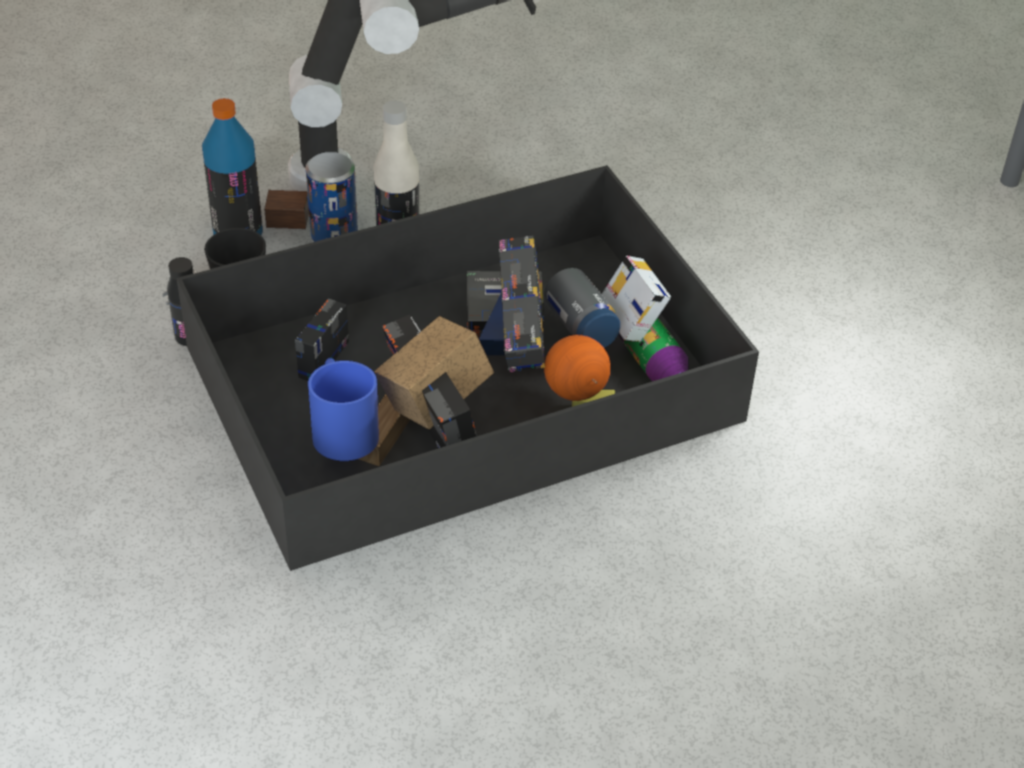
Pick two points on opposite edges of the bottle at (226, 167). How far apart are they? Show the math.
Actual size ≈ 6.7 cm
Endpoints: (205, 170), (256, 164)
Apparent size = √((256 - 205)² + (170 - 164)²) = 51 px
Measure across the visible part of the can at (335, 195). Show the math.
Actual size ≈ 6.3 cm
Endpoints: (308, 197), (355, 194)
Apparent size = √((355 - 308)² + (197 - 194)²) = 47 px
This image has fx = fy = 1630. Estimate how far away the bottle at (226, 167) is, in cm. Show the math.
Distance from the camera = focal length × actual size / apparent size = 1630 × 6.7 / 51 = 214.1 cm
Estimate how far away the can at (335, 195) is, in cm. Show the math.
Distance from the camera = focal length × actual size / apparent size = 1630 × 6.3 / 47 = 218.5 cm
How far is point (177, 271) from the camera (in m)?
2.031
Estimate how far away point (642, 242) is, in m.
2.165
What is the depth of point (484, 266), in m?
2.232
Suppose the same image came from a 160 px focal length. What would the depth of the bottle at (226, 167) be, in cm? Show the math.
Distance from the camera = focal length × actual size / apparent size = 160 × 6.7 / 51 = 21.0 cm
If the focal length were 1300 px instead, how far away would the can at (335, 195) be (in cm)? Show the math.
Distance from the camera = focal length × actual size / apparent size = 1300 × 6.3 / 47 = 174.3 cm
